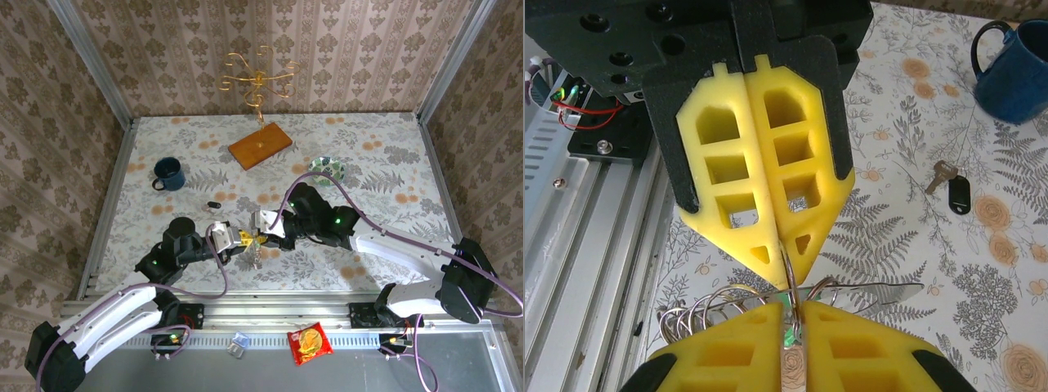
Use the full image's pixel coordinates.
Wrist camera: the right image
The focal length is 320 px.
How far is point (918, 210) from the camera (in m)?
0.32
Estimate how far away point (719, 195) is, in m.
0.09
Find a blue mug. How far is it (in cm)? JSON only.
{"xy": [1015, 73], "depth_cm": 35.1}
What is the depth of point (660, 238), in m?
0.28
